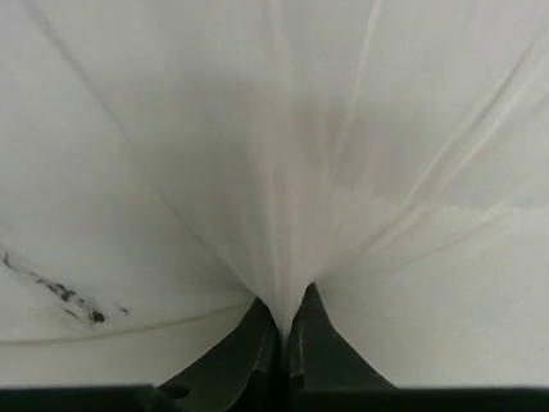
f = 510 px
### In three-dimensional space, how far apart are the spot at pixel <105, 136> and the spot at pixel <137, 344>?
7.7 centimeters.

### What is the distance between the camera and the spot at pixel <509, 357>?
18.7 centimeters.

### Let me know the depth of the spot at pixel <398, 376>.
18.5 centimeters.

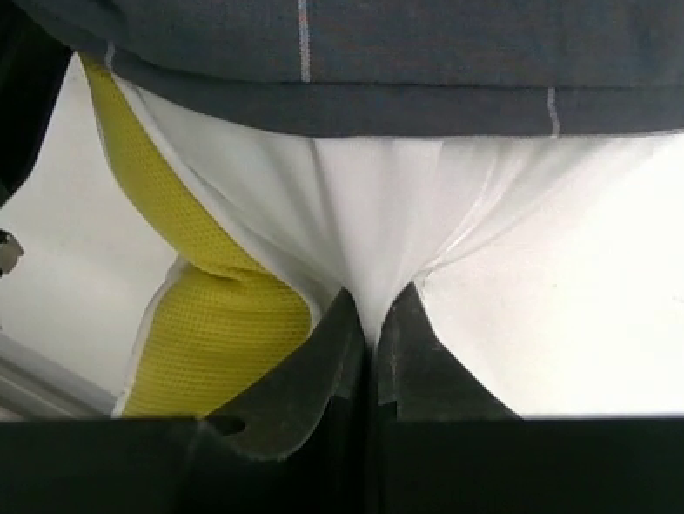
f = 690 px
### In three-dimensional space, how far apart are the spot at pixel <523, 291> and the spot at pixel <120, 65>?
20.4 centimeters.

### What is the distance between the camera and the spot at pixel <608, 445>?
3.1 centimeters.

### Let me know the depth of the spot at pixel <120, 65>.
16.3 centimeters.

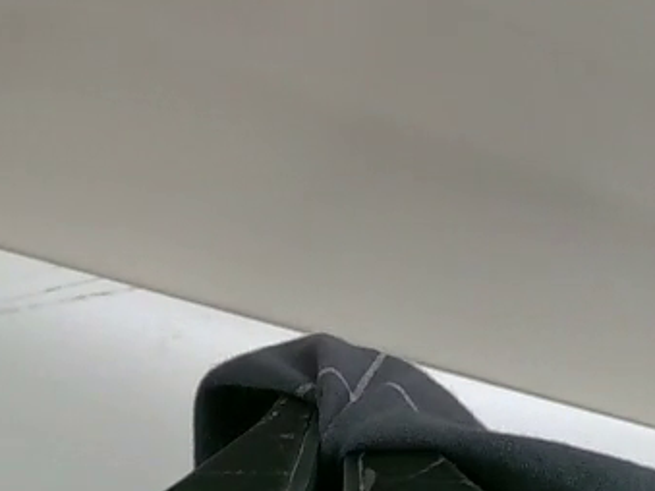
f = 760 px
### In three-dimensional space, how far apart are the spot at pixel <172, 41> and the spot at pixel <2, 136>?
19.4 centimeters.

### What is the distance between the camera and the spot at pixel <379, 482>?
8.3 centimeters.

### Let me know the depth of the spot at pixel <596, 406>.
83.6 centimeters.

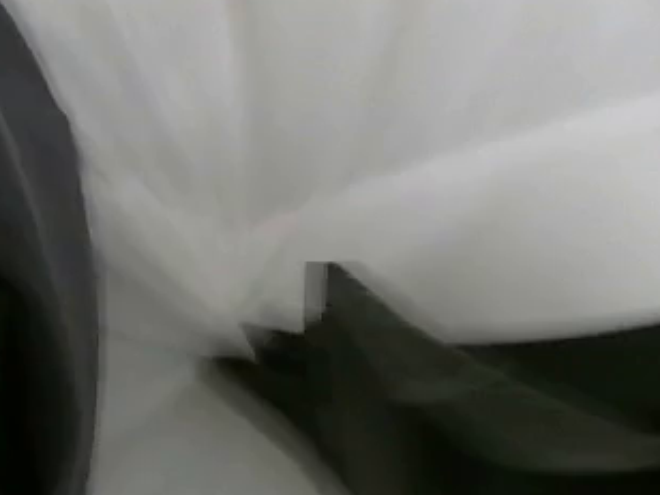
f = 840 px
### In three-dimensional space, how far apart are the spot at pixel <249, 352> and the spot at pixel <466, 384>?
10.1 centimeters.

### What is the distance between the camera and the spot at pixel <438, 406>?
8.6 centimeters.

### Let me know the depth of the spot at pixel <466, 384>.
9.3 centimeters.

